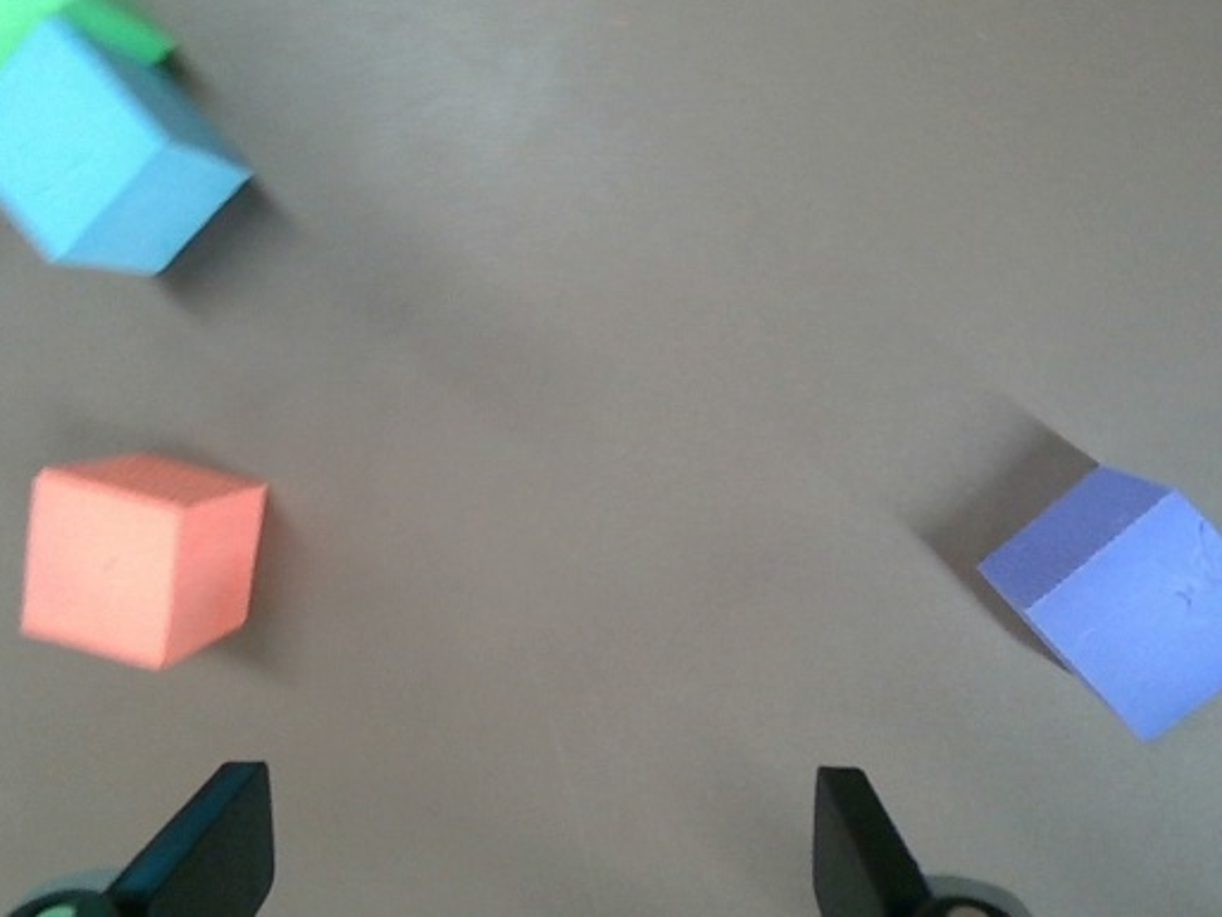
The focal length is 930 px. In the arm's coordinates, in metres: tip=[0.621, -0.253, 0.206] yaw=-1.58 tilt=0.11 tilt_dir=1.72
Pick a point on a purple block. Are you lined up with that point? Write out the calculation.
Purple block: at (1135, 601)
Spot straight below the gripper: (635, 567)
Offset right in the picture ≈ 0.165 m
Offset up in the picture ≈ 0.004 m
Picture right, in the arm's axes = (cos(yaw), sin(yaw)) = (cos(-1.58), sin(-1.58)) = (-0.009, -1.000)
Picture up, in the arm's axes = (-sin(yaw), cos(yaw)) = (1.000, -0.009)
Move = offset right × picture right + offset up × picture up = 0.165 × (-0.009, -1.000) + 0.004 × (1.000, -0.009) = (0.003, -0.165) m
Target = tip + move = (0.621, -0.253) + (0.003, -0.165) = (0.624, -0.418) m
Length of the move = √(0.003² + (-0.165)²) = 0.165 m
Lined up (within 0.02 m)? 0.165 ≥ 0.02, so no
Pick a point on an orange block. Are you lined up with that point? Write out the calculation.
Orange block: at (144, 560)
Spot straight below the gripper: (635, 567)
Offset right in the picture ≈ -0.175 m
Offset up in the picture ≈ 0.014 m
Picture right, in the arm's axes = (cos(yaw), sin(yaw)) = (cos(-1.58), sin(-1.58)) = (-0.009, -1.000)
Picture up, in the arm's axes = (-sin(yaw), cos(yaw)) = (1.000, -0.009)
Move = offset right × picture right + offset up × picture up = -0.175 × (-0.009, -1.000) + 0.014 × (1.000, -0.009) = (0.016, 0.175) m
Target = tip + move = (0.621, -0.253) + (0.016, 0.175) = (0.637, -0.078) m
Length of the move = √(0.016² + 0.175²) = 0.176 m
Lined up (within 0.02 m)? 0.176 ≥ 0.02, so no
